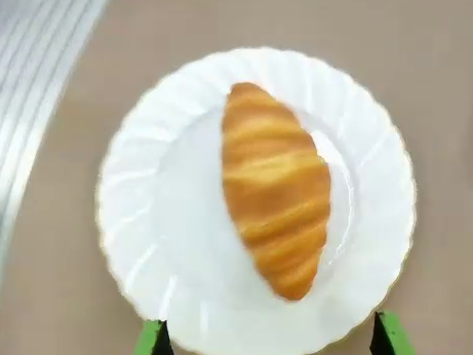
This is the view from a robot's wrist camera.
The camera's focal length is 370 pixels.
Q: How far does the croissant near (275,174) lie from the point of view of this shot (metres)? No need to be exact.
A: 0.21 metres from the camera.
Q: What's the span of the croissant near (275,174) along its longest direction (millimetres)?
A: Around 125 millimetres long.
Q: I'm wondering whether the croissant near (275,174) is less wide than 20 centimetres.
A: Yes.
